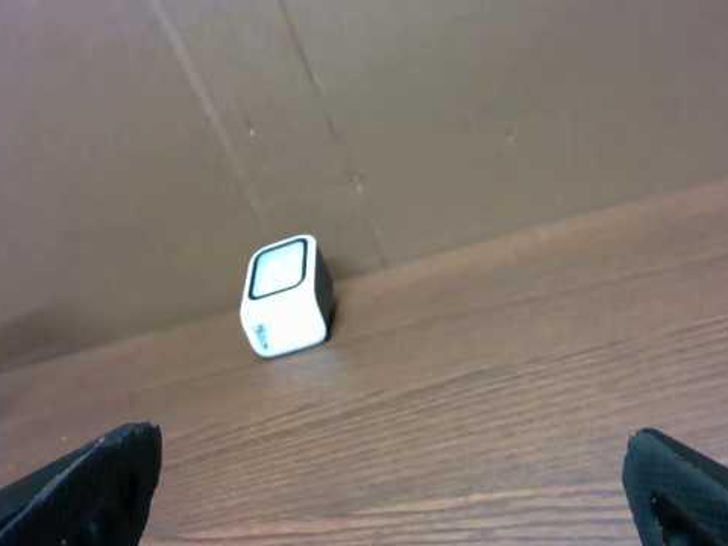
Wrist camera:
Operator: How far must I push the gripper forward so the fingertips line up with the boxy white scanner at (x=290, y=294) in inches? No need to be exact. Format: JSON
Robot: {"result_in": 16}
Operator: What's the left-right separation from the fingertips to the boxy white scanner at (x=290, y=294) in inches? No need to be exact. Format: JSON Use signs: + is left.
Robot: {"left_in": 4}
